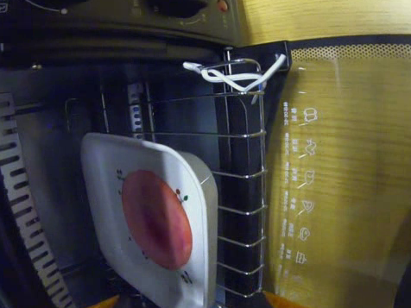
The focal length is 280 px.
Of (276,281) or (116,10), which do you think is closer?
(116,10)

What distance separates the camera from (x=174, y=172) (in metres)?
0.152

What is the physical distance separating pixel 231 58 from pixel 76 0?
103 millimetres

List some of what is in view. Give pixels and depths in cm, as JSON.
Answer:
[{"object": "plate", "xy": [148, 226], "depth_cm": 18.5}]

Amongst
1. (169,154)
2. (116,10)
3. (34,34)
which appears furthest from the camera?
(169,154)

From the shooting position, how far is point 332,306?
20.2cm

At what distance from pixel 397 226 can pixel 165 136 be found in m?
0.202

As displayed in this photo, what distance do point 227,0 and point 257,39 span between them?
0.143 ft

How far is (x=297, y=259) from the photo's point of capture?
21.7 cm

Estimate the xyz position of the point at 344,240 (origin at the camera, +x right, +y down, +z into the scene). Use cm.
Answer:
(10.7, 7.2, 18.8)

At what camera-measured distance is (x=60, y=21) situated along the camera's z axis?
0.283 ft

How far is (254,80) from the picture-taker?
5.79 inches

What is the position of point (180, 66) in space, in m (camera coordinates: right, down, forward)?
(-0.014, -0.060, 0.160)

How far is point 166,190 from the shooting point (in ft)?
0.528

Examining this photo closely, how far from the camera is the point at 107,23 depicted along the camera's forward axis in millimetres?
101

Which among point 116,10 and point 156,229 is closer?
point 116,10

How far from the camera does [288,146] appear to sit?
0.662ft

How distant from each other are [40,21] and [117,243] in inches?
7.96
